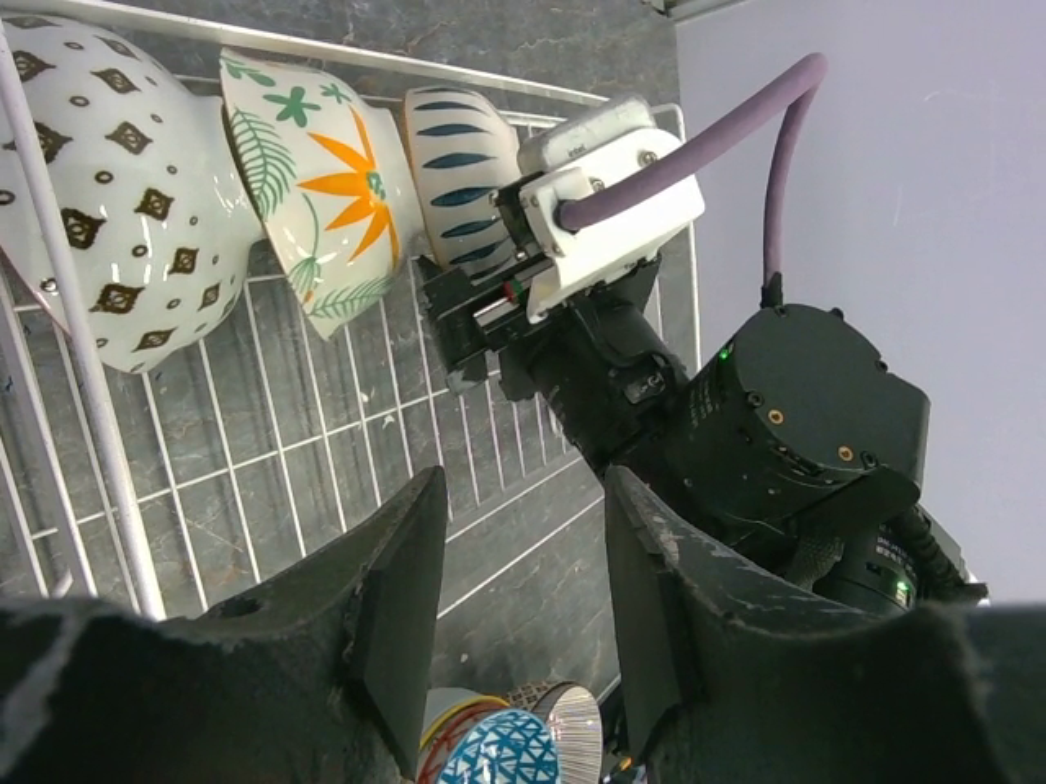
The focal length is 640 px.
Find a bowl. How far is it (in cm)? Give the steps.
Position in the image: (321, 159)
Edges: (284, 64), (379, 299)
Size in pixels = √((379 - 284)² + (299 - 64)²) = 253 px
Real size ≈ 9.3 cm
Distance from the camera = focal length × real size / size in pixels = 640 × 9.3 / 253 = 23.5 cm
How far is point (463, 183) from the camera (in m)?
0.301
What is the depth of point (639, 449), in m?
0.252
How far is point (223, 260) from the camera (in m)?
0.209
